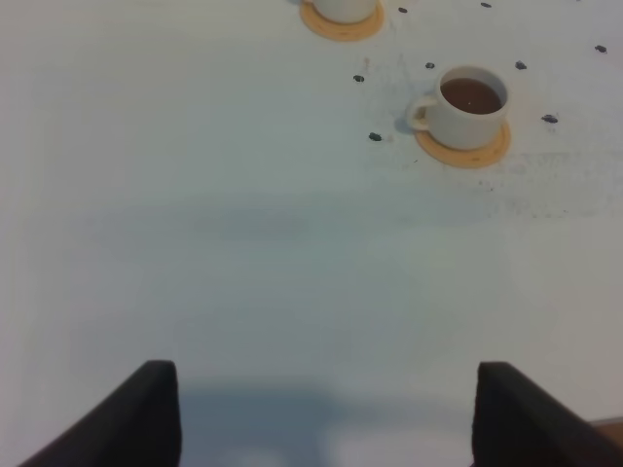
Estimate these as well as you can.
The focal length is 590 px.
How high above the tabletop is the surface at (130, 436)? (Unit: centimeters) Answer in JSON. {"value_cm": 22.6}
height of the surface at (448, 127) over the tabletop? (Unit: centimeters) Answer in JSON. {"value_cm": 2.5}
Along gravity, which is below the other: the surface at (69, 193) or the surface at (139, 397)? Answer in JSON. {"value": "surface at (69, 193)"}
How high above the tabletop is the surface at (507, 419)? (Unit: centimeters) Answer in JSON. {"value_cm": 22.1}
